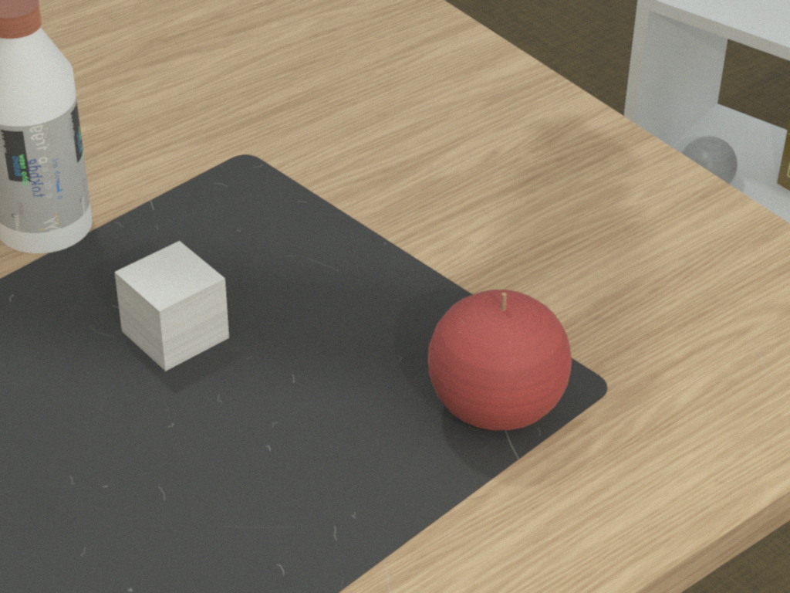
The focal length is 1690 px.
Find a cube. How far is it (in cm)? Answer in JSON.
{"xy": [172, 305], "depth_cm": 89.1}
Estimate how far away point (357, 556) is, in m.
0.814
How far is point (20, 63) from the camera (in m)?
0.919
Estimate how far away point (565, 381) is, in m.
0.861
